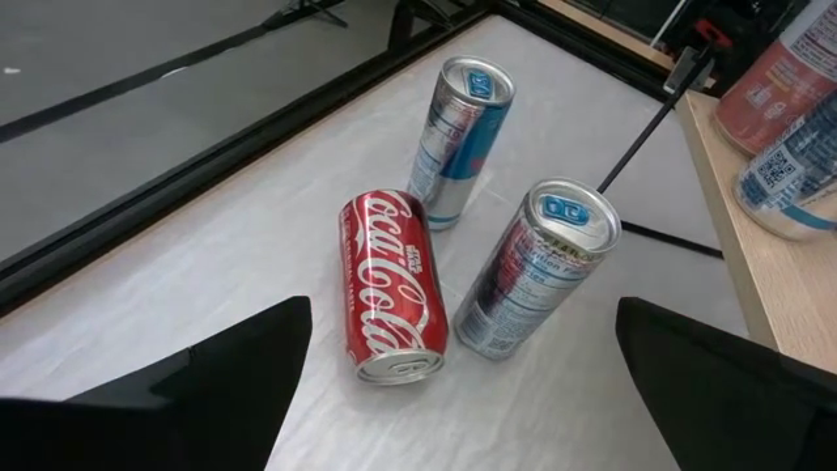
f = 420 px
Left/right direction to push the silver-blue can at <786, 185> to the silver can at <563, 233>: left.
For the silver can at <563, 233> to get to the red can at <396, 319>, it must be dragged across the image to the left.
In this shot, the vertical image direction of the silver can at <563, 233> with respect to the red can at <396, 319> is up.
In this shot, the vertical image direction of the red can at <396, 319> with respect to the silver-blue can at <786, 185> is down.
